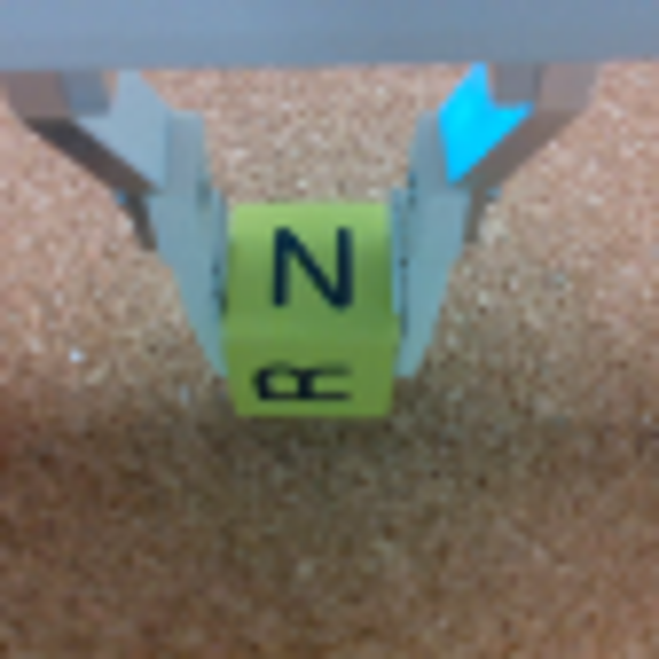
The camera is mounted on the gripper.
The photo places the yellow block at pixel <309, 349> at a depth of 17.7cm.
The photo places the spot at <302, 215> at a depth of 18.2cm.
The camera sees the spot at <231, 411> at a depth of 20.7cm.
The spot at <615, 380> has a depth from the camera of 21.1cm.
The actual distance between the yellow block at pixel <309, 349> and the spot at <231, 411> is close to 4.0cm.
